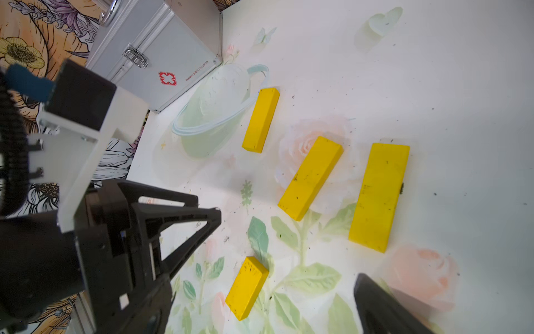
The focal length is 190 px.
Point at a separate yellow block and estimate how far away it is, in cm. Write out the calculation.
Pixel: (247, 285)
Edges: (234, 282), (258, 294)
Span in the image = √((258 − 234)² + (294 − 282)²) = 27 px
Physical span ≈ 3.3 cm
Depth = focal length × physical span / span in the image = 190 × 3.3 / 27 = 23.2 cm
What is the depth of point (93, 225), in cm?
11.3
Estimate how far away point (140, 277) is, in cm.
12.9
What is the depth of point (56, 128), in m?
0.115
